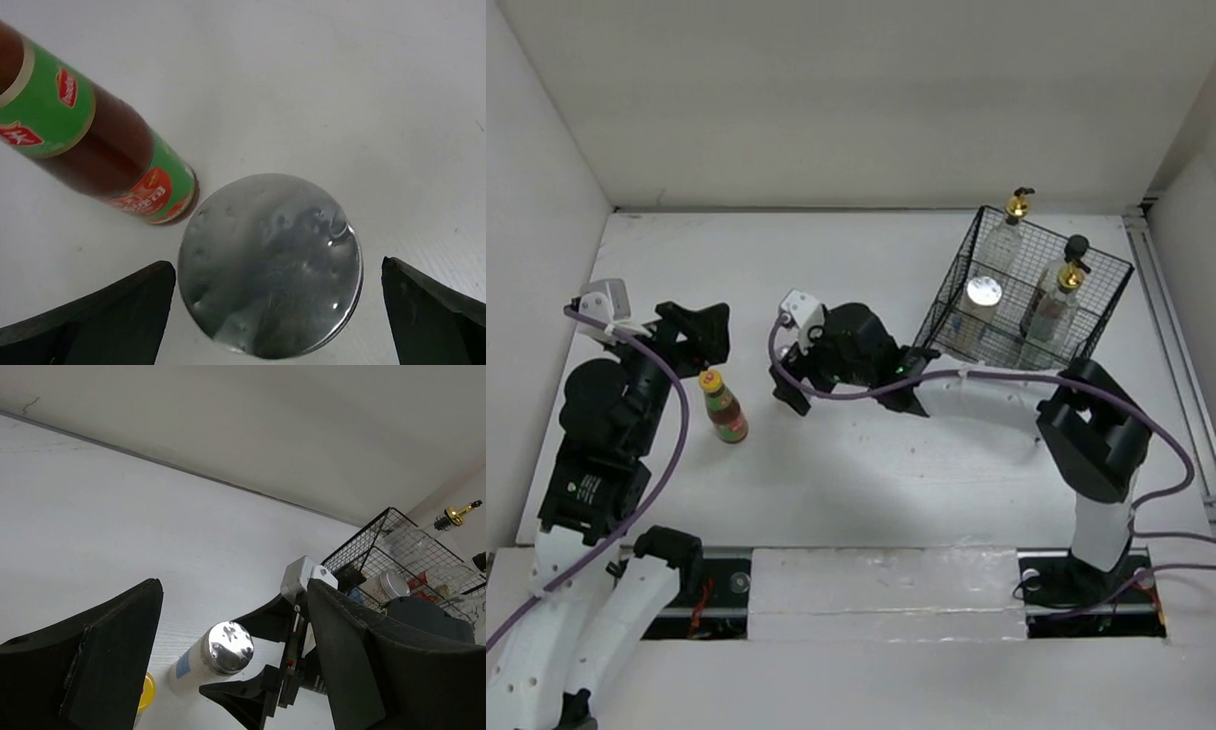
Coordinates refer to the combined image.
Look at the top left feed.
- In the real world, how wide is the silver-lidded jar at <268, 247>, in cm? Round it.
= 6
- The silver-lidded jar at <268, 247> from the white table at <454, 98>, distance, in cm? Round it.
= 23
